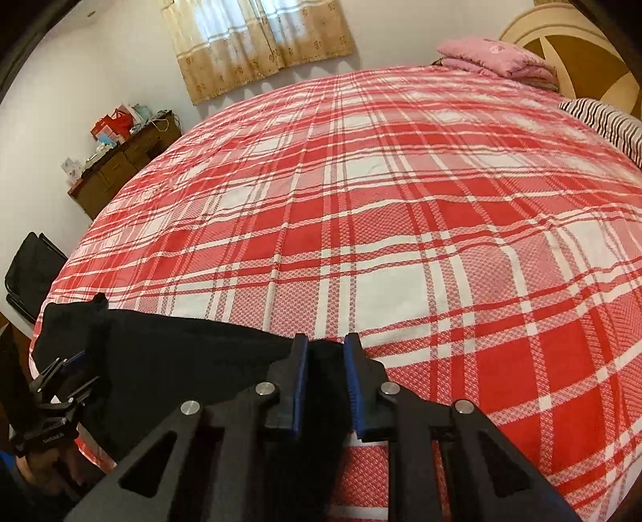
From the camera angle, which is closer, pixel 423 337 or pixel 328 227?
pixel 423 337

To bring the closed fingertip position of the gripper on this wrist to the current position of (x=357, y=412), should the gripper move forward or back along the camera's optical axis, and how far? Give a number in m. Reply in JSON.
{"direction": "back", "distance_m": 0.062}

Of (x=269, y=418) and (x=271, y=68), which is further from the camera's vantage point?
(x=271, y=68)

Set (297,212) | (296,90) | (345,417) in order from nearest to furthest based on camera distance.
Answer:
(345,417) → (297,212) → (296,90)

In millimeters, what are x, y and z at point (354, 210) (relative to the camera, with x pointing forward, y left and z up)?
(203, -27, 56)

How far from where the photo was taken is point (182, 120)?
71.81 inches

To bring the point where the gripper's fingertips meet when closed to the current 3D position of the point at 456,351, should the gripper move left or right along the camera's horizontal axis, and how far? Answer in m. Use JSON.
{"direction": "right", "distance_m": 0.066}

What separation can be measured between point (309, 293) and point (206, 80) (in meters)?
2.411

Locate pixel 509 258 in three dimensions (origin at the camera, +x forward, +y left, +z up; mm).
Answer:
(124, -118, 11)

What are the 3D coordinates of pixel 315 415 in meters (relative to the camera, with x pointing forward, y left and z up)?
(0.097, 0.003, -0.061)

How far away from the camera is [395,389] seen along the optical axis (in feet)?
0.242

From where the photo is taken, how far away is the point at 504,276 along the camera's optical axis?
0.391ft

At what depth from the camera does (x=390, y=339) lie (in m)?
0.127

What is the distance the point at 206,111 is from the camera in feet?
5.845

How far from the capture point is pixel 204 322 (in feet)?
0.530

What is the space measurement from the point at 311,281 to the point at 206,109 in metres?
2.510

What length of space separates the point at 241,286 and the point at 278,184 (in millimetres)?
146

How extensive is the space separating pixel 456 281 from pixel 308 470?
0.127m

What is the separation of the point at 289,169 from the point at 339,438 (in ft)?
0.971

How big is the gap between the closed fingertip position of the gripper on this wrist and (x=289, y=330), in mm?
32

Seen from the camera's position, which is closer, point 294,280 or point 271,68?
point 294,280

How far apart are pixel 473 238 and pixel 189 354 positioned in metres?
0.201

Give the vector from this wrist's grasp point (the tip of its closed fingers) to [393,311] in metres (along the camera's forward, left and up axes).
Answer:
(0.007, -0.039, 0.017)

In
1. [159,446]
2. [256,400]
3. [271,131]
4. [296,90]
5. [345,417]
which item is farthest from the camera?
[296,90]

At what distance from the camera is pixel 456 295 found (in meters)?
0.126

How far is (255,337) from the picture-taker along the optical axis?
0.136 m

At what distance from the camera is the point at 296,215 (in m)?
0.222
